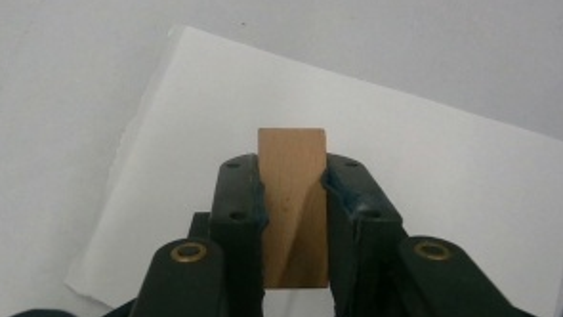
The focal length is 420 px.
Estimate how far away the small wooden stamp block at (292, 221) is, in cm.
10.0
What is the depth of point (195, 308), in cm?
6.3
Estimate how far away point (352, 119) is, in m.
0.145
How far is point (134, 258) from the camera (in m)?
0.138
